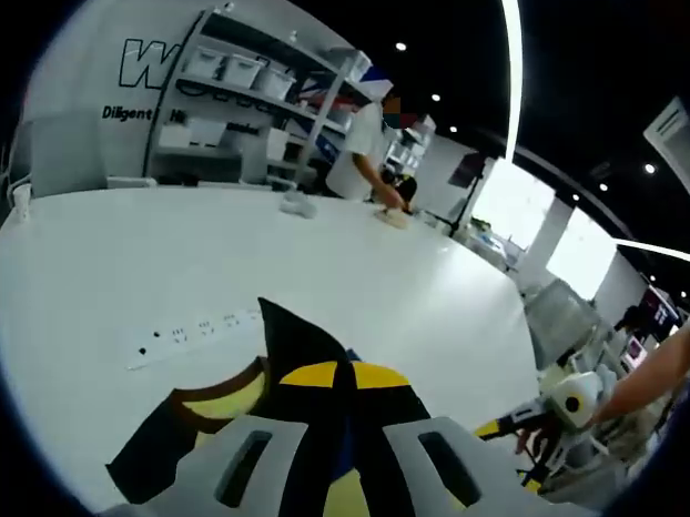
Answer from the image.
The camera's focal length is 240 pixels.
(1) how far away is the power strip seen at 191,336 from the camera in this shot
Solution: 9.8 in
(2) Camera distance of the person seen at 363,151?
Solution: 47.4 in
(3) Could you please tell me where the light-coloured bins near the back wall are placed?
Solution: The light-coloured bins are on the shelving unit.
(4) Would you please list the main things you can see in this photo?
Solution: I can see a white table, a white strip with small dark holes, a shelving unit with bins, chairs, people, ceiling lights and gripper parts.
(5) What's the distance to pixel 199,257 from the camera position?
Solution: 15.4 in
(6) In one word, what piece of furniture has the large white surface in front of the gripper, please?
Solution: Table
